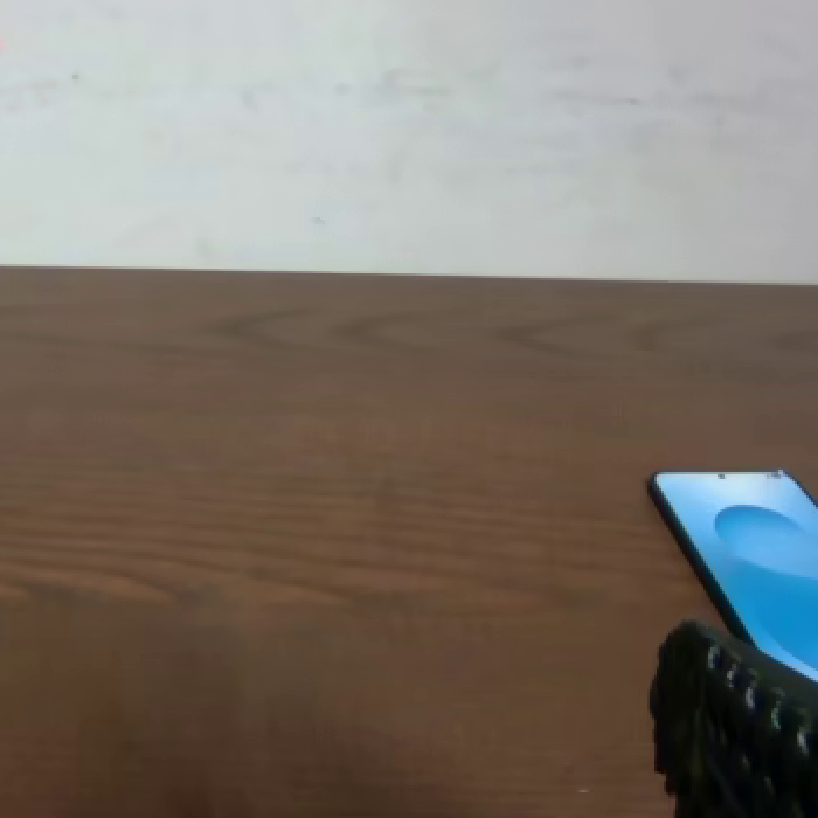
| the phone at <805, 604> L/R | right |
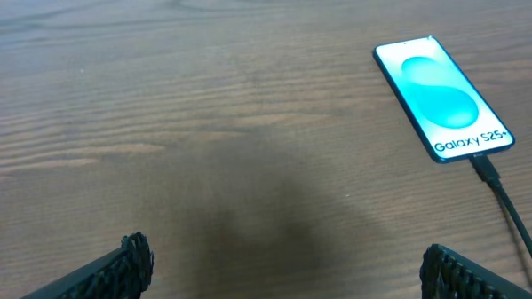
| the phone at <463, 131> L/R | right |
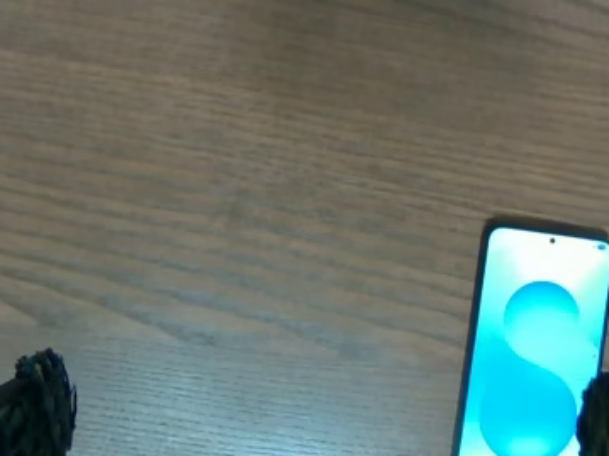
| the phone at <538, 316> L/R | right |
